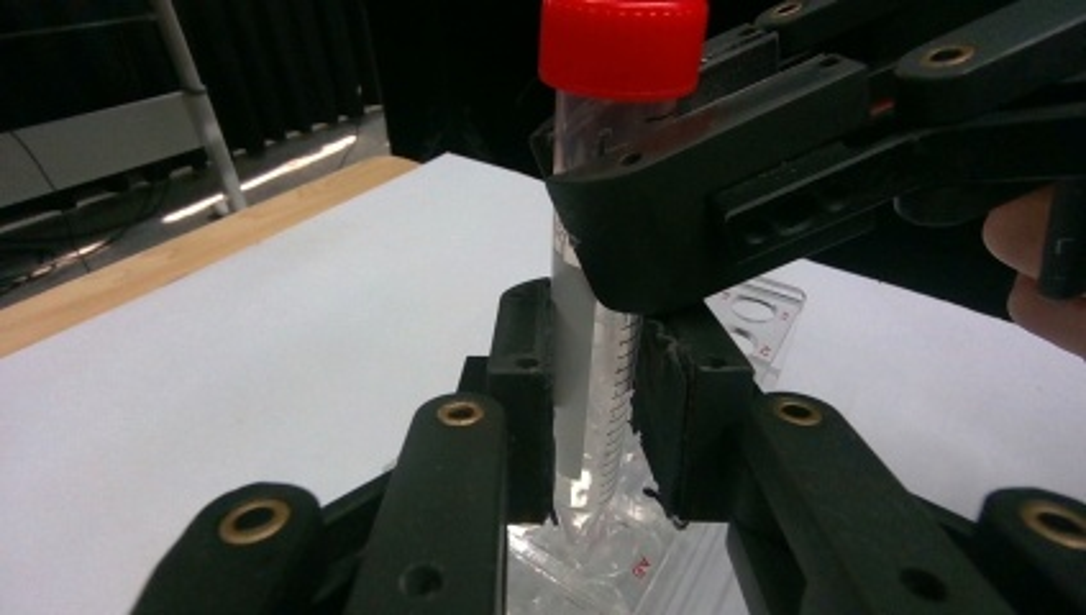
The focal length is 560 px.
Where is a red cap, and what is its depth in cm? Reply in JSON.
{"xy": [621, 44], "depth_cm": 6.1}
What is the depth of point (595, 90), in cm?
6.4
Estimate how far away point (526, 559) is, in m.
0.13
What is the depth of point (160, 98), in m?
1.44
